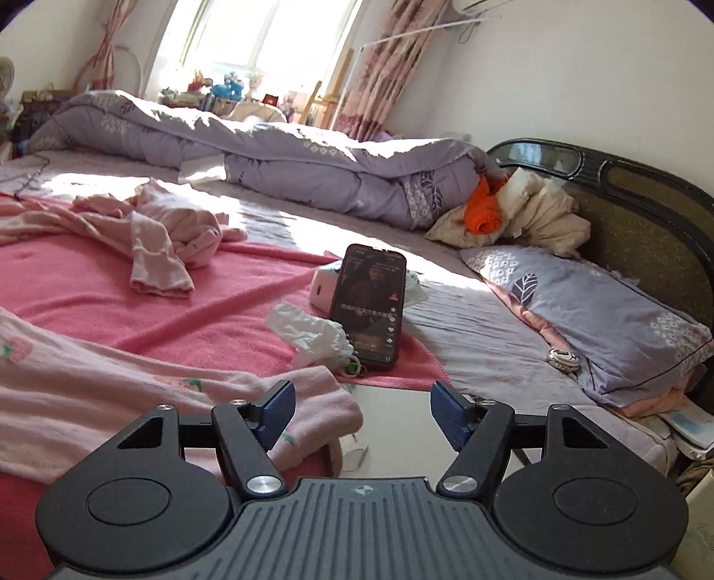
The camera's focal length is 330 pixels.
depth reading for pixel (425, 207) = 40.6 in.
depth at pixel (517, 55) = 50.5 in.
pixel (552, 177) z distance from camera = 40.0 in.
foreground pick, pixel (353, 321) vs pixel (539, 552) = Pixel (539, 552).
larger camera distance pixel (321, 173) or pixel (400, 129) = Pixel (400, 129).
line length pixel (400, 129) to pixel (353, 321) = 91.7 in.
pixel (517, 55) distance from pixel (425, 207) = 49.0 in.
